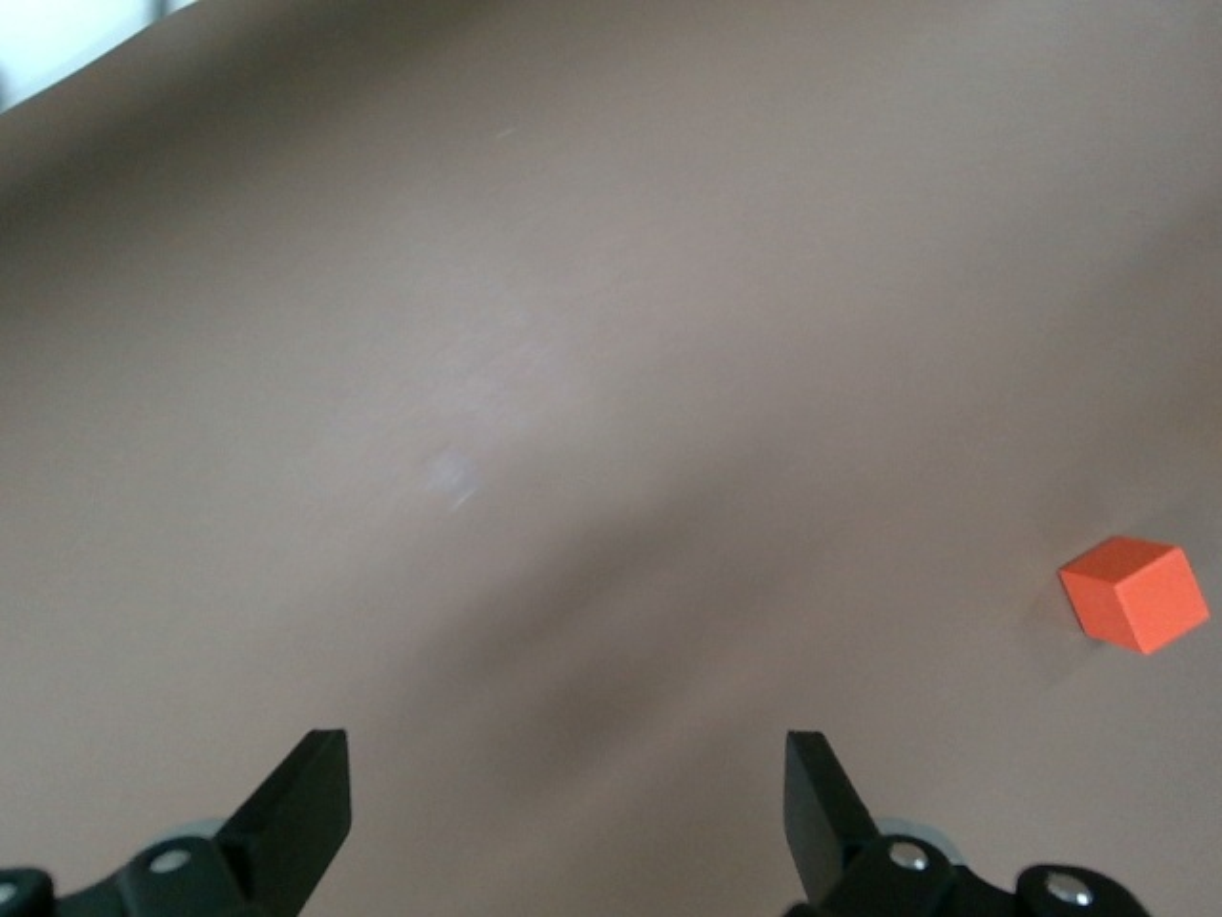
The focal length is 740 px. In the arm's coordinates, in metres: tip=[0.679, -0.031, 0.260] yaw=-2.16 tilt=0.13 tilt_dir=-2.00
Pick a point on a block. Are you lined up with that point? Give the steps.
Block: at (1135, 593)
Spot straight below the gripper: (540, 544)
Error right in the image ≈ 0.351 m
Error up in the image ≈ -0.037 m
Image right, in the arm's axes = (cos(yaw), sin(yaw)) = (cos(-2.16), sin(-2.16)) = (-0.556, -0.831)
Image up, in the arm's axes = (-sin(yaw), cos(yaw)) = (0.831, -0.556)
Move = error right × image right + error up × image up = 0.351 × (-0.556, -0.831) + (-0.037) × (0.831, -0.556) = (-0.226, -0.271) m
Target = tip + move = (0.679, -0.031) + (-0.226, -0.271) = (0.453, -0.302) m
Distance to move = √((-0.226)² + (-0.271)²) = 0.353 m
Lined up (within 0.02 m)? 0.353 ≥ 0.02, so no
